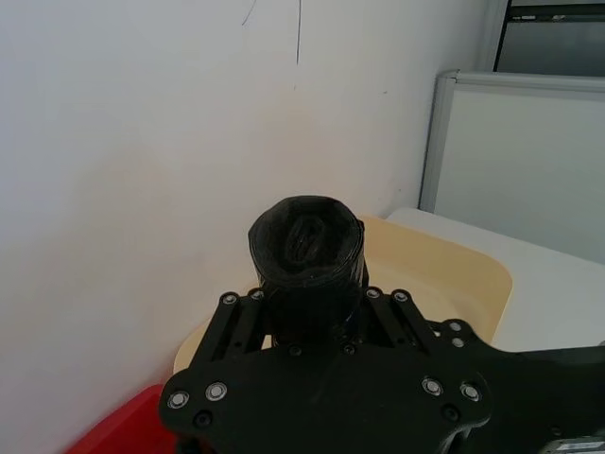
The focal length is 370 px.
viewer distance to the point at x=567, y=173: 67 centimeters
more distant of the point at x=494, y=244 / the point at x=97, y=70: the point at x=494, y=244
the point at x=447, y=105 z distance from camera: 71 centimeters
